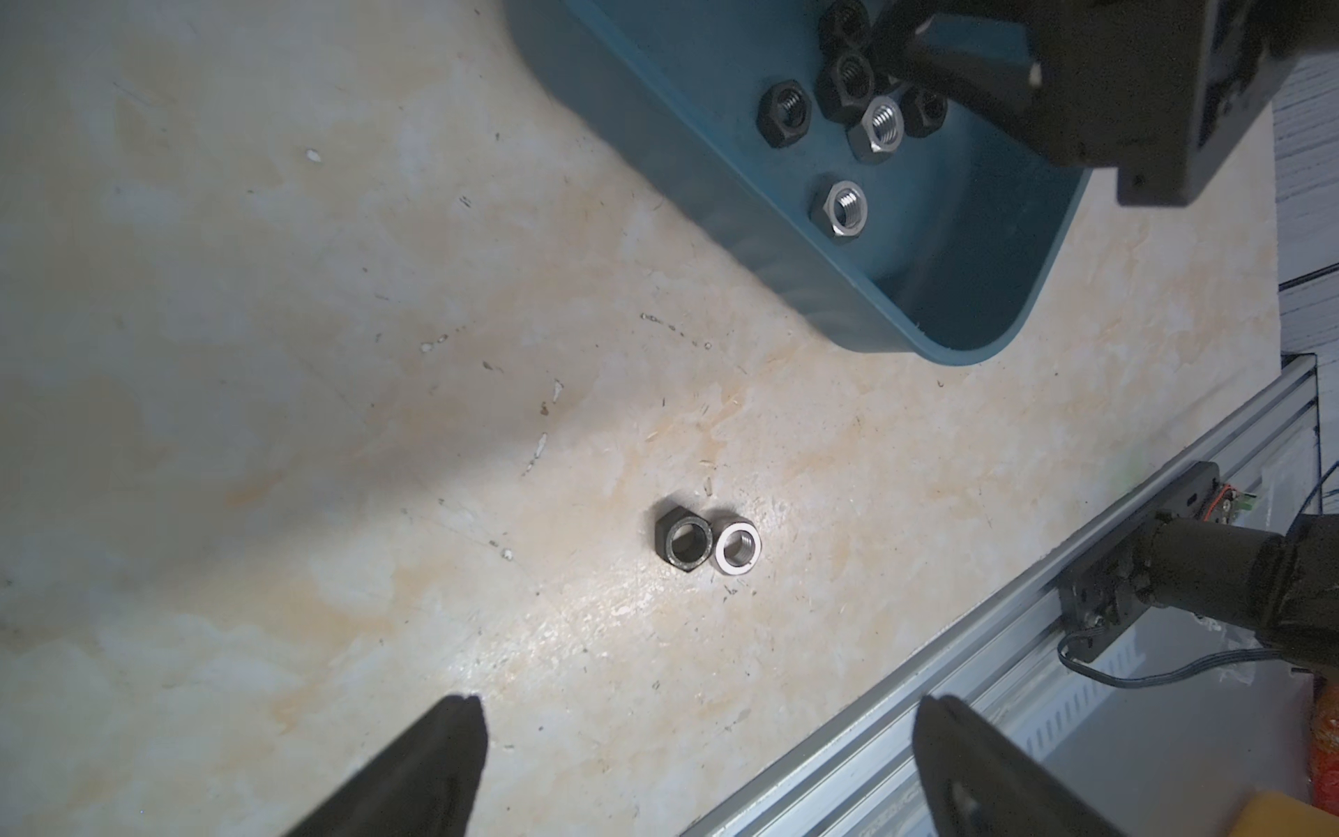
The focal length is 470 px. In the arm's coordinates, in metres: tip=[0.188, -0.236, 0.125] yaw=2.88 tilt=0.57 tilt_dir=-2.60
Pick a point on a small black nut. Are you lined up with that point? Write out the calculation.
Small black nut: pixel (844, 91)
Going straight down, the gripper lands at: (577, 553)
Offset right in the picture ≈ 0.119 m
Offset up in the picture ≈ 0.190 m
Picture right, in the arm's axes = (cos(yaw), sin(yaw)) = (cos(2.88), sin(2.88)) = (-0.966, 0.259)
Picture up, in the arm's axes = (-sin(yaw), cos(yaw)) = (-0.259, -0.966)
Move = offset right × picture right + offset up × picture up = 0.119 × (-0.966, 0.259) + 0.190 × (-0.259, -0.966) = (-0.164, -0.153) m
Goal = tip + move = (0.188, -0.236) + (-0.164, -0.153) = (0.024, -0.389) m
Distance to move = √((-0.164)² + (-0.153)²) = 0.224 m
Lined up (within 0.02 m)? 0.224 ≥ 0.02, so no
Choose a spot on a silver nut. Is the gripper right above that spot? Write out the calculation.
Silver nut: pixel (876, 134)
Going straight down, the gripper lands at: (577, 553)
Offset right in the picture ≈ 0.148 m
Offset up in the picture ≈ 0.183 m
Picture right, in the arm's axes = (cos(yaw), sin(yaw)) = (cos(2.88), sin(2.88)) = (-0.966, 0.259)
Picture up, in the arm's axes = (-sin(yaw), cos(yaw)) = (-0.259, -0.966)
Move = offset right × picture right + offset up × picture up = 0.148 × (-0.966, 0.259) + 0.183 × (-0.259, -0.966) = (-0.190, -0.138) m
Goal = tip + move = (0.188, -0.236) + (-0.190, -0.138) = (-0.002, -0.374) m
Distance to move = √((-0.190)² + (-0.138)²) = 0.235 m
Lined up (within 0.02 m)? 0.235 ≥ 0.02, so no
